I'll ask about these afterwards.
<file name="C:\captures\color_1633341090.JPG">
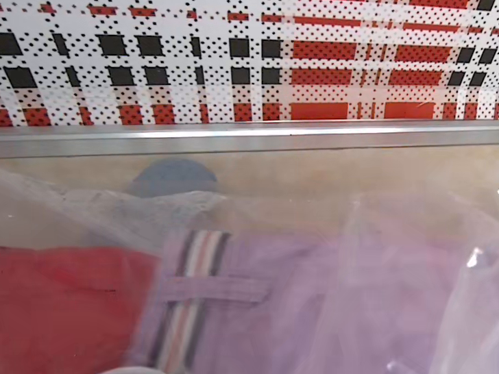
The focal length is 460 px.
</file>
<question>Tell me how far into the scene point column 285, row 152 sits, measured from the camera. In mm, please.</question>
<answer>about 504 mm</answer>
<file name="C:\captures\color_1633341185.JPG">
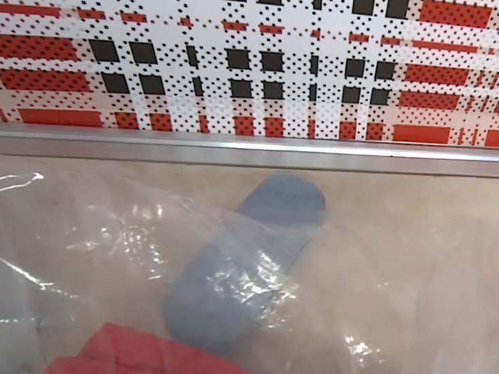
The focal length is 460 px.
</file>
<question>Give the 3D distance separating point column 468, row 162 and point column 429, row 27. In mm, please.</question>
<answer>about 148 mm</answer>
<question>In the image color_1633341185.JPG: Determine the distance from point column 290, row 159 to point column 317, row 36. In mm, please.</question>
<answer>about 117 mm</answer>
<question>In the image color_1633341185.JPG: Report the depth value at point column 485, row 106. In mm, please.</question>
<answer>about 469 mm</answer>
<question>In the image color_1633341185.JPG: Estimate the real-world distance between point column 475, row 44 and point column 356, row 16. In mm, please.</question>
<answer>about 120 mm</answer>
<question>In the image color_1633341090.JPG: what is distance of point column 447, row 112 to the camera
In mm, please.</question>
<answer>about 558 mm</answer>
